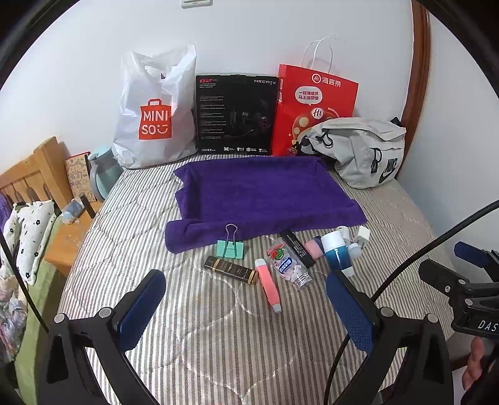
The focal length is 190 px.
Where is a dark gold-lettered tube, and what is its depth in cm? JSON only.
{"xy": [230, 269], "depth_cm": 27.4}
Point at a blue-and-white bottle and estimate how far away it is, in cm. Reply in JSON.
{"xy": [336, 250], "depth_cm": 26.7}
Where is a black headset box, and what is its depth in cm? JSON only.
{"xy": [235, 113], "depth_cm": 45.3}
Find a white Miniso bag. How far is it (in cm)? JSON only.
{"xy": [156, 115], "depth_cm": 37.0}
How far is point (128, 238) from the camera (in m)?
0.31
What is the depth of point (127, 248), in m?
0.30
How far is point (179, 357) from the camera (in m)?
0.18
